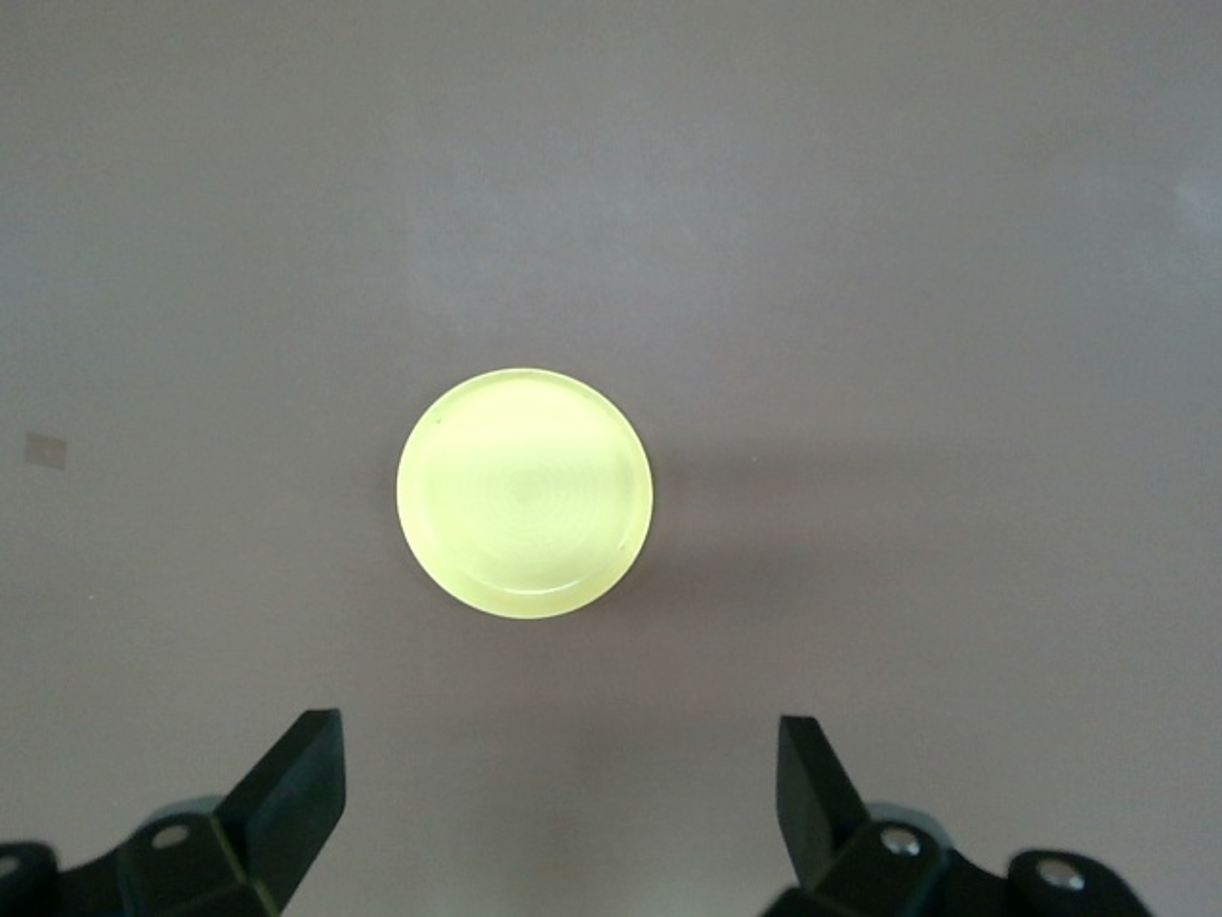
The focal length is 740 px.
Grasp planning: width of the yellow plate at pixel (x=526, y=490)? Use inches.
7.4 in
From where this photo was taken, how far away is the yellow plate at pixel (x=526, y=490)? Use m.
0.549 m
